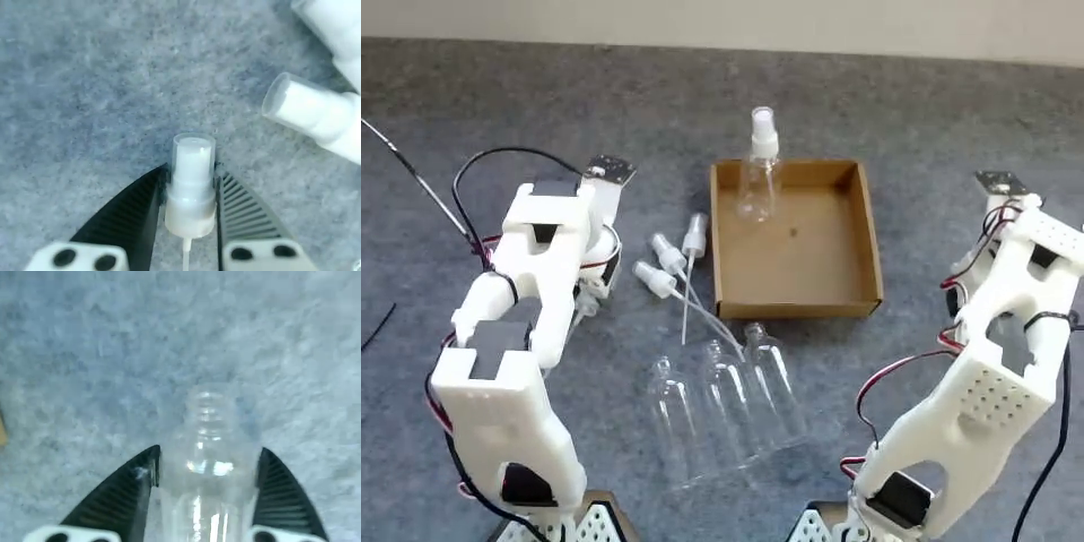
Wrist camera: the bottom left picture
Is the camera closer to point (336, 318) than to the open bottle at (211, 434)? yes
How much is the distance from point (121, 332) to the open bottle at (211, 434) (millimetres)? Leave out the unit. 61
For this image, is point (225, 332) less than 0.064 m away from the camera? no
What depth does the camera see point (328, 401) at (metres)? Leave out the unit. 0.114
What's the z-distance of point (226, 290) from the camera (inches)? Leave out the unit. 3.8
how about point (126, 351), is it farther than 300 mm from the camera no
